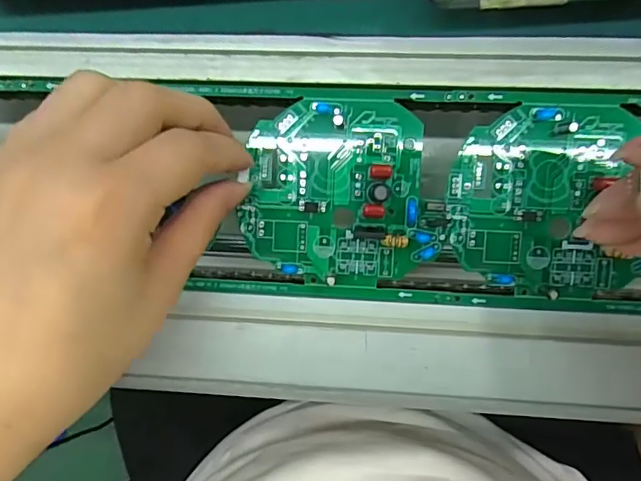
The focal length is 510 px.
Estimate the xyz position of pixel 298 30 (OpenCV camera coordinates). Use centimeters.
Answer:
(-0.9, -8.5, 20.6)

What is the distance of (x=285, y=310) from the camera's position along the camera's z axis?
0.769 feet

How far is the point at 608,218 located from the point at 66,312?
7.09 inches

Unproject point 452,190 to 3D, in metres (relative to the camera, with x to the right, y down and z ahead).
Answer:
(0.059, -0.022, 0.225)

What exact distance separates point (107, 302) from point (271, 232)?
0.10 m

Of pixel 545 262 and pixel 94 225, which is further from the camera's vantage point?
pixel 545 262

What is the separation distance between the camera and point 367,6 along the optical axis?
0.20m

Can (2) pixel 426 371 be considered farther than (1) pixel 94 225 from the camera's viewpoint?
Yes

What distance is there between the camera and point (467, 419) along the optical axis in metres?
0.34

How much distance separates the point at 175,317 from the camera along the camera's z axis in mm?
234

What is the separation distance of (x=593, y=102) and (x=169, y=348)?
217 millimetres

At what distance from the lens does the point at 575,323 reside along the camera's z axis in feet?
0.71

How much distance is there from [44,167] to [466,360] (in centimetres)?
17.9

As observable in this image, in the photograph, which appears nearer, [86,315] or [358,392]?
[86,315]

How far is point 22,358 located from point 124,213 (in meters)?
0.06

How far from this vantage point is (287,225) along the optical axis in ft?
0.77

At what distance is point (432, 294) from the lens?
0.23 meters

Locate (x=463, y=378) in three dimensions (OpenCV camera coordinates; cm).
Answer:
(6.3, 6.1, 22.4)

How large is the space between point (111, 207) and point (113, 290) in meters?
0.03

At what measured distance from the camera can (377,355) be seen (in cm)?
22.7

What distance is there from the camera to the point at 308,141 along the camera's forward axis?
0.23 m
